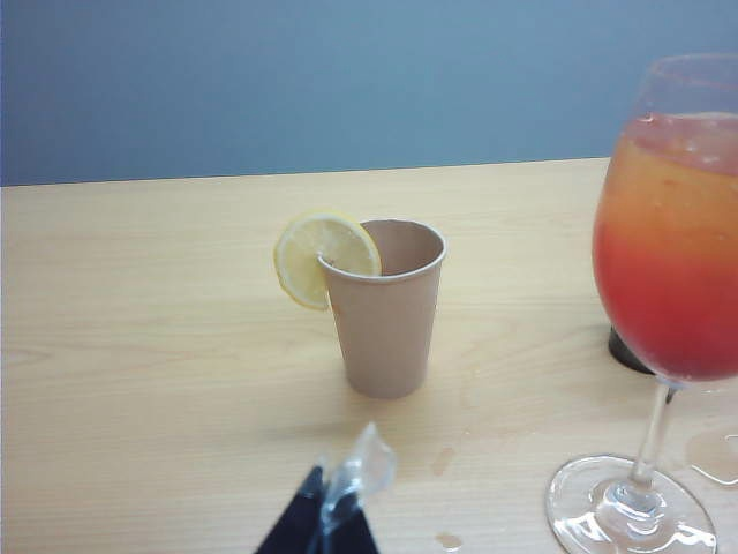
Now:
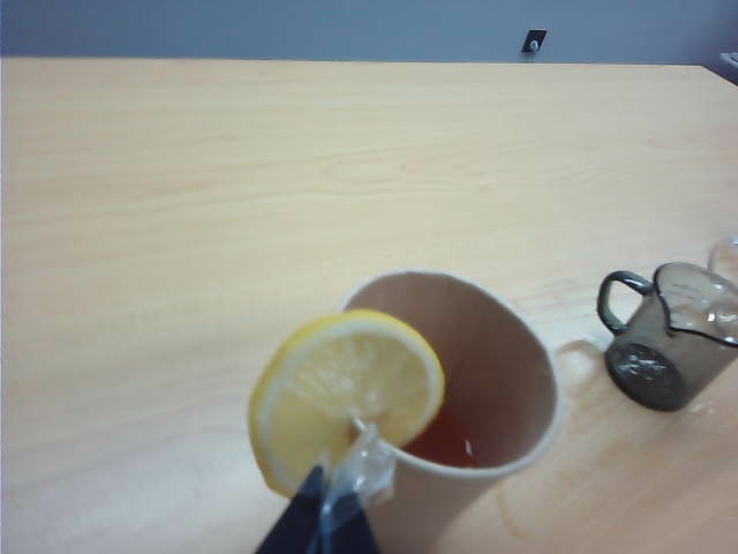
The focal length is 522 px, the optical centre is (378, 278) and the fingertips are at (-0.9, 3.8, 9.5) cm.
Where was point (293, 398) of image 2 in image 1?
[294, 245]
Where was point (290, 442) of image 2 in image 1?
[294, 267]
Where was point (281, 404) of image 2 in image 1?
[288, 246]
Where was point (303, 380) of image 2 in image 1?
[299, 237]
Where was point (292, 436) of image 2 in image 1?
[292, 262]
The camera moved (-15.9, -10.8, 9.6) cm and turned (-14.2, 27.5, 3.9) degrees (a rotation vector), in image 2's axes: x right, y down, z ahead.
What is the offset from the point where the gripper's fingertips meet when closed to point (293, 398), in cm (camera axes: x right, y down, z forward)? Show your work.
Match in image 1: (294, 245)
Lens distortion: small
Without the rotation = (294, 245) rotated by (14.2, -27.5, -3.9) degrees = (-34, 101)
Parallax in x = -34 − 293 = -327 px
Pixels from centre = -34 − 378 = -412 px
Depth = (focal length × move right − pixels from centre × move ahead) / parallax = (522 × (-15.9) − (-412) × 9.6) / (-327) = (-8299.8 − (-3955.2)) / (-327) = -4344.6 / (-327) = 13.3 cm
Right of the camera = (x − centre x) × depth / focal length = (293 − 378) × 13.3 / 522 = -2.2 cm
Down from the camera = (y − centre y) × depth / focal length = (398 − 278) × 13.3 / 522 = 3.1 cm
From the fingertips = (right, down, depth) − fingertips = (-2.2, 3.1, 13.3) − (-0.9, 3.8, 9.5) = (-1.3, -0.7, 3.8) cm
Between the fingers? no
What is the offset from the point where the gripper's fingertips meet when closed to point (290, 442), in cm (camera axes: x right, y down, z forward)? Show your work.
Match in image 1: (294, 267)
Lens distortion: small
Without the rotation = (294, 267) rotated by (14.2, -27.5, -3.9) degrees = (-28, 130)
Parallax in x = -28 − 290 = -318 px
Pixels from centre = -28 − 378 = -406 px
Depth = (focal length × move right − pixels from centre × move ahead) / parallax = (522 × (-15.9) − (-406) × 9.6) / (-318) = (-8299.8 − (-3897.6)) / (-318) = -4402.2 / (-318) = 13.8 cm
Right of the camera = (x − centre x) × depth / focal length = (290 − 378) × 13.8 / 522 = -2.3 cm
Down from the camera = (y − centre y) × depth / focal length = (442 − 278) × 13.8 / 522 = 4.3 cm
From the fingertips = (right, down, depth) − fingertips = (-2.3, 4.3, 13.8) − (-0.9, 3.8, 9.5) = (-1.4, 0.5, 4.3) cm
Between the fingers? no
